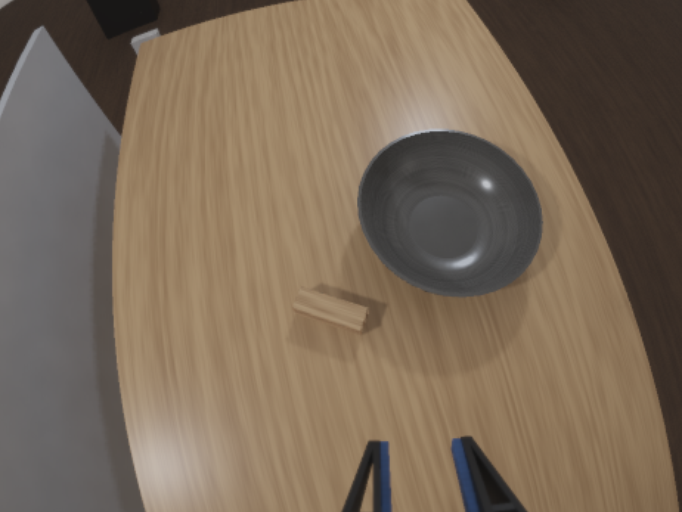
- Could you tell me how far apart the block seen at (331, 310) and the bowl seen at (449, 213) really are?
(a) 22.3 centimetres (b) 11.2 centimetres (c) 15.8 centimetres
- c
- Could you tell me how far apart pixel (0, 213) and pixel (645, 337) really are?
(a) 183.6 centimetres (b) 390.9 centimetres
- a
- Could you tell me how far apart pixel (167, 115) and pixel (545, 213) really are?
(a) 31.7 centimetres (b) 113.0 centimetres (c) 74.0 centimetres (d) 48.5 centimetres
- d
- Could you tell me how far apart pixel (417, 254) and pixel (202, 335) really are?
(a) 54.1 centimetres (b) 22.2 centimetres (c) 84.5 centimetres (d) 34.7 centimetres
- b
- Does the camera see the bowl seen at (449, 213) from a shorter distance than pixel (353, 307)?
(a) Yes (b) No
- b
